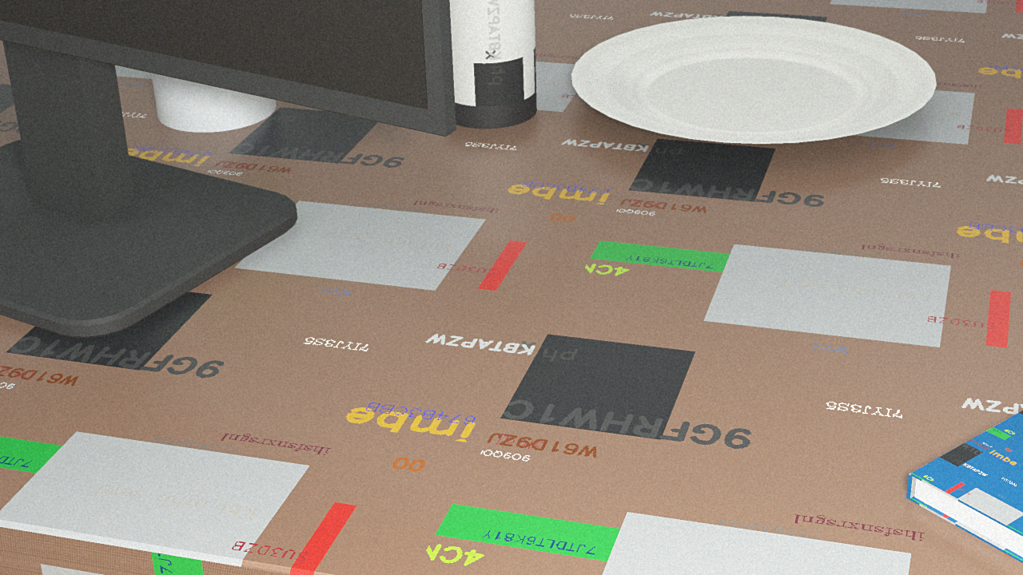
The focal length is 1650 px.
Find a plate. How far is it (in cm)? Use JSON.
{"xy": [754, 80], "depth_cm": 107.1}
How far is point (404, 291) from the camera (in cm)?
83.4
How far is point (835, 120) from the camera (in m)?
1.00
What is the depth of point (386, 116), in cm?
73.9
